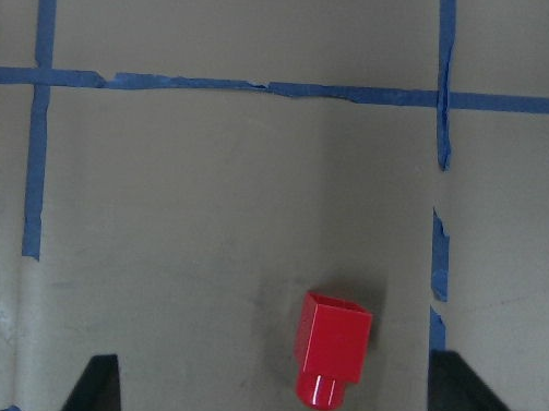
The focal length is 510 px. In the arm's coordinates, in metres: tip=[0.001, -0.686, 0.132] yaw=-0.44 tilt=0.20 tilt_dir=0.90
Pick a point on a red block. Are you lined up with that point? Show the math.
Red block: at (334, 324)
Spot straight below the gripper: (244, 301)
Error right in the picture ≈ 0.045 m
Error up in the picture ≈ -0.009 m
Picture right, in the arm's axes = (cos(yaw), sin(yaw)) = (cos(-0.44), sin(-0.44)) = (0.905, -0.426)
Picture up, in the arm's axes = (-sin(yaw), cos(yaw)) = (0.426, 0.905)
Move = error right * picture right + error up * picture up = 0.045 * (0.905, -0.426) + (-0.009) * (0.426, 0.905) = (0.037, -0.027) m
Target = tip + move = (0.001, -0.686) + (0.037, -0.027) = (0.038, -0.713) m
Length of the move = sqrt(0.037^2 + (-0.027)^2) = 0.046 m
Lined up (within 0.02 m)? 0.046 >= 0.02, so no
